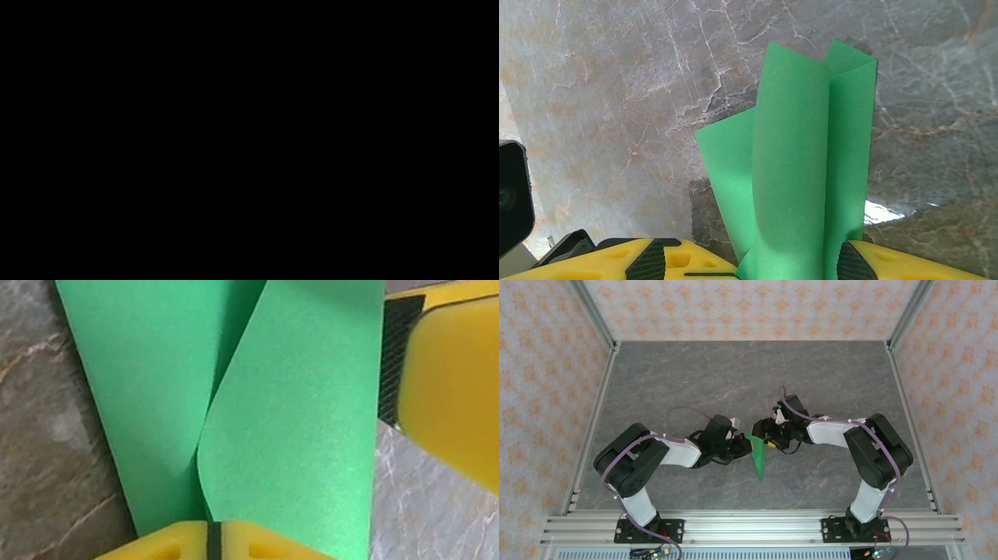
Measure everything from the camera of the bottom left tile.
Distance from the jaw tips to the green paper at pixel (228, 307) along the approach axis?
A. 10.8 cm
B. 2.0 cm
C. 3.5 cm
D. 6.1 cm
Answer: B
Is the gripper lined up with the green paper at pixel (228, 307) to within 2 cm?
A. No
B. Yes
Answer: A
